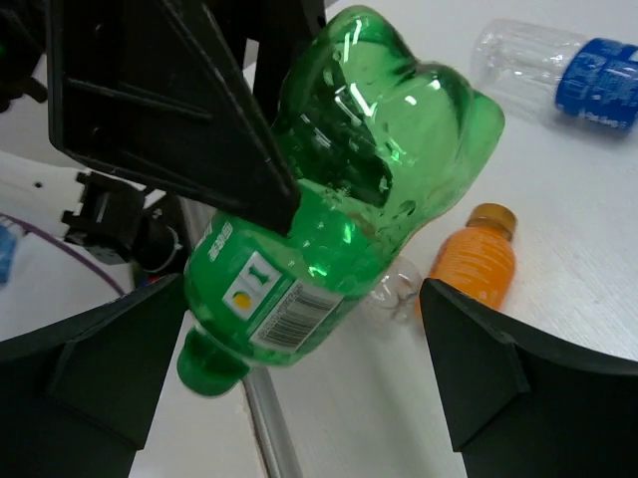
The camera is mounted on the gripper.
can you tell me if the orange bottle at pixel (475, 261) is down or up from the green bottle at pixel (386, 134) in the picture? Down
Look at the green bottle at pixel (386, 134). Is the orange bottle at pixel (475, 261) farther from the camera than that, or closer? Farther
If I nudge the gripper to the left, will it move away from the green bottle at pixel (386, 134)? Yes
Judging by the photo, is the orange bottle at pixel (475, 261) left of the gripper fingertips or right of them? Right
